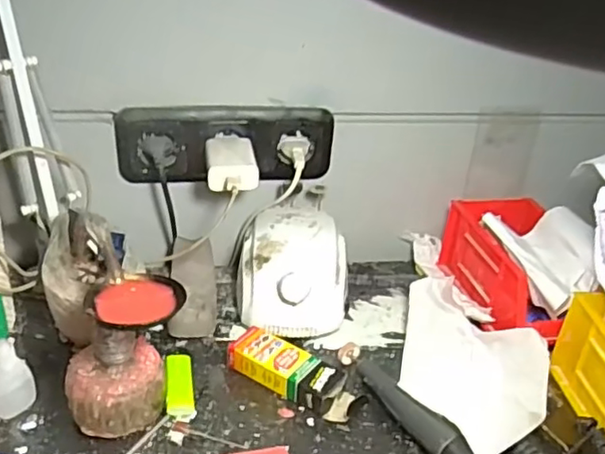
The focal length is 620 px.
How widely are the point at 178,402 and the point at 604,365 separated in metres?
0.348

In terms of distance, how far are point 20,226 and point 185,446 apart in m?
0.323

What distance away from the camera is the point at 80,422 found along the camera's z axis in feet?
1.510

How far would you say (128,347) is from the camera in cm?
46.7

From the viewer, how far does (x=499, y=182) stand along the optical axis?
73.5 centimetres

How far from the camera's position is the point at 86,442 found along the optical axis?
463mm

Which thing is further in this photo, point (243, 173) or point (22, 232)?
point (22, 232)

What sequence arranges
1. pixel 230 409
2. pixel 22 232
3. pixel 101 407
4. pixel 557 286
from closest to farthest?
pixel 101 407 → pixel 230 409 → pixel 557 286 → pixel 22 232

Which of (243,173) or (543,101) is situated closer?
(243,173)

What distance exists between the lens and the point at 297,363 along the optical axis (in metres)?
0.521

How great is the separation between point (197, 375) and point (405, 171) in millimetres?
338

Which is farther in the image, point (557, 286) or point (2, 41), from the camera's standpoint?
point (557, 286)

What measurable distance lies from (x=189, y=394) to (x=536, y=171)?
19.38 inches

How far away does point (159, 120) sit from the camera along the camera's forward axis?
61.4 centimetres

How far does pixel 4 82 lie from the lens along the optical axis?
49.5cm

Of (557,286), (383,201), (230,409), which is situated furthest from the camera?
(383,201)

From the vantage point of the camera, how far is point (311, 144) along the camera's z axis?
65.7cm

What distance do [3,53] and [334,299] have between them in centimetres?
34.4

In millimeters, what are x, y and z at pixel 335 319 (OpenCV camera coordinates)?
(32, 88, 584)

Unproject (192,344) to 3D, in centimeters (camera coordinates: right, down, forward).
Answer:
(-10.3, 11.0, 56.8)

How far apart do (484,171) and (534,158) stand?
69 mm

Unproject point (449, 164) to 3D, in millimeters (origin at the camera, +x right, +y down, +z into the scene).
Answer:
(163, -68, 696)

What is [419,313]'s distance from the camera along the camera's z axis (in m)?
0.571
